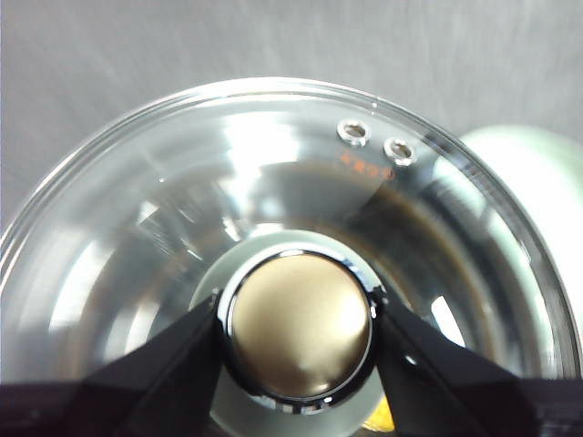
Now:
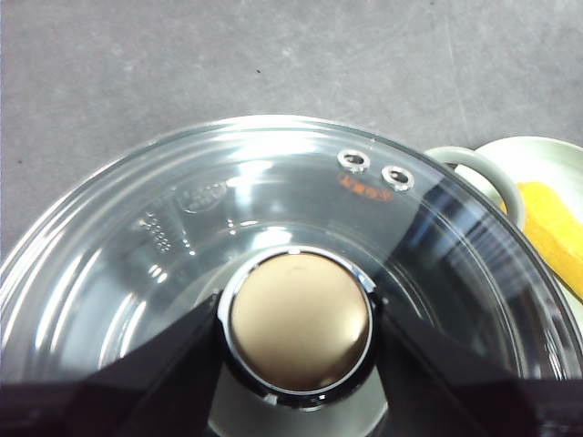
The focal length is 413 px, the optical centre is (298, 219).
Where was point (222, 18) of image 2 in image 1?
[205, 23]
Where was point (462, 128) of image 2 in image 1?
[441, 121]
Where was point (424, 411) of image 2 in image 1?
on the gripper
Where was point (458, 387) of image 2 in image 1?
on the gripper
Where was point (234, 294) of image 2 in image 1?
moved
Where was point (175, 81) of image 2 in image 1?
[162, 85]
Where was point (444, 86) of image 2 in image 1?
[423, 81]
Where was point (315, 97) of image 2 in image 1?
hidden
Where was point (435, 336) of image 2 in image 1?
on the gripper
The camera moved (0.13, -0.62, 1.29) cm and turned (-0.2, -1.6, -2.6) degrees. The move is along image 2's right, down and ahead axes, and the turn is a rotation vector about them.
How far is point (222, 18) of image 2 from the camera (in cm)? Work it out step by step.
Same point in image 1: (205, 23)
Lens distortion: small
With the camera's turn undone = (205, 23) rotated by (0.2, 1.6, 2.6) degrees = (226, 19)
Disparity in x = 226 - 222 = 4 px, too small to triangulate
Depth by eye ≈ 44.3 cm
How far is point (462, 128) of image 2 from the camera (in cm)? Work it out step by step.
Same point in image 1: (441, 121)
Lens distortion: small
With the camera's turn undone = (441, 121) rotated by (0.2, 1.6, 2.6) degrees = (459, 125)
Disparity in x = 459 - 462 = -3 px, too small to triangulate
Depth by eye ≈ 40.4 cm
